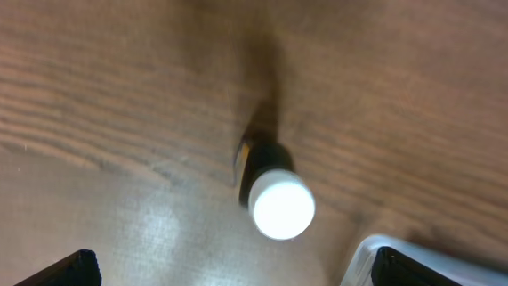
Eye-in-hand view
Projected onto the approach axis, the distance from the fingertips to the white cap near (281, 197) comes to 4cm.
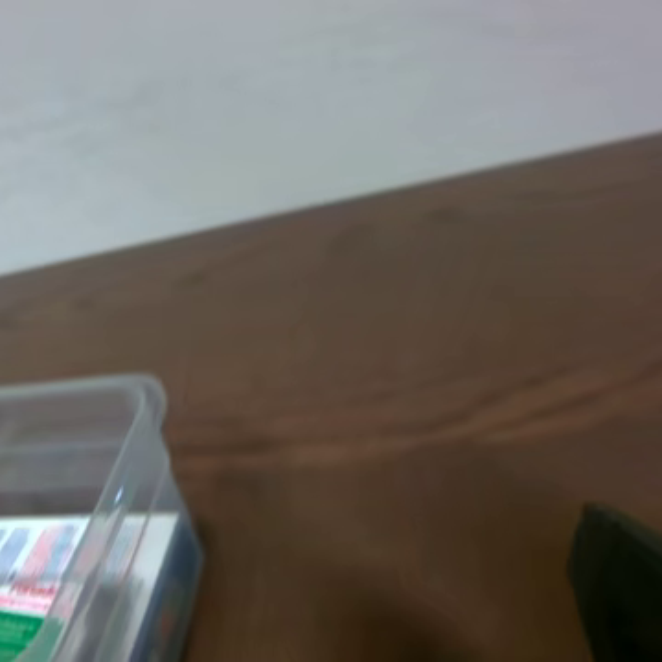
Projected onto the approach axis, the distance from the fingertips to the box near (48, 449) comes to 16cm.
